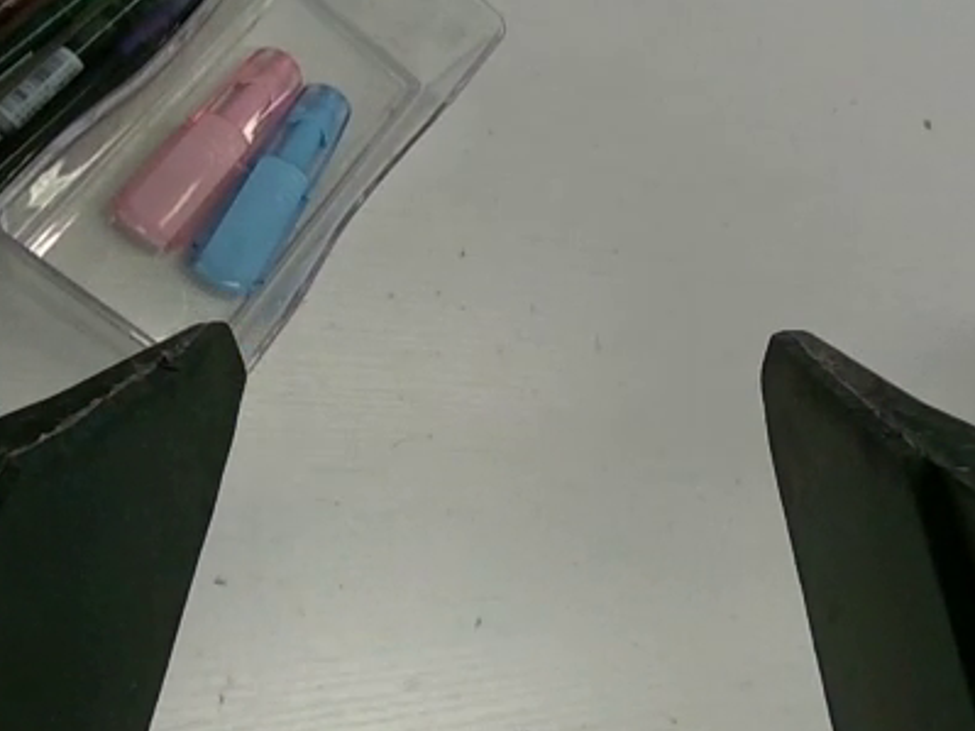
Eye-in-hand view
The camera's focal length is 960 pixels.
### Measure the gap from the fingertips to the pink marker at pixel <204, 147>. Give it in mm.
211mm

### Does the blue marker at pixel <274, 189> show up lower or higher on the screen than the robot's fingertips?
higher

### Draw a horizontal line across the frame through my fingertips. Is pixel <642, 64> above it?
yes

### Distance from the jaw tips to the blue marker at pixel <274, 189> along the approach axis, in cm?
14.1cm

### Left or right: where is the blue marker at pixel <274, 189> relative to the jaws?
left

